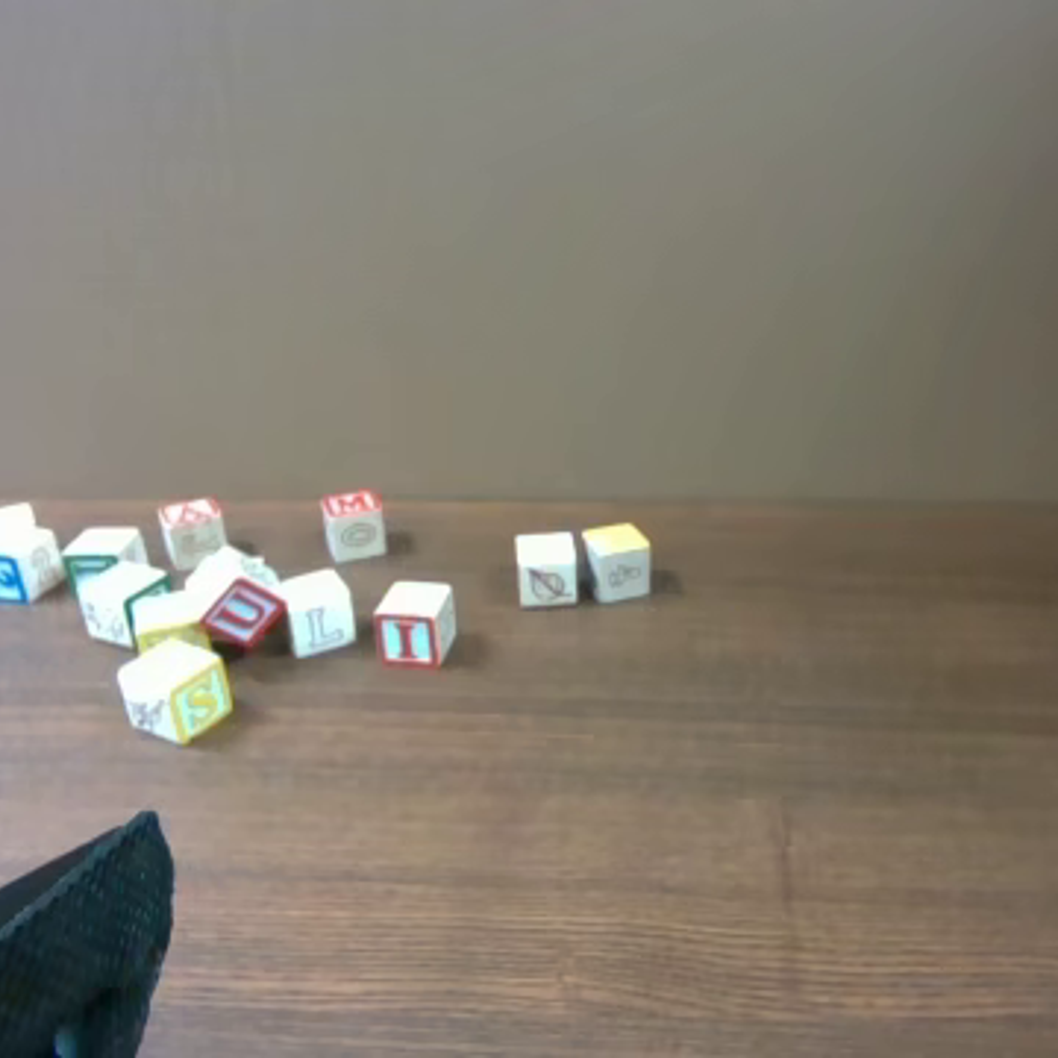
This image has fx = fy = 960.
Would nudging the camera rightward bring the lettered cube at (174,680) closer to the middle of the view?
No
To carry something from the plain-faced cube at (618,548) over to the lettered cube at (174,680), which direction in the camera image does the arm travel, right or left?
Left
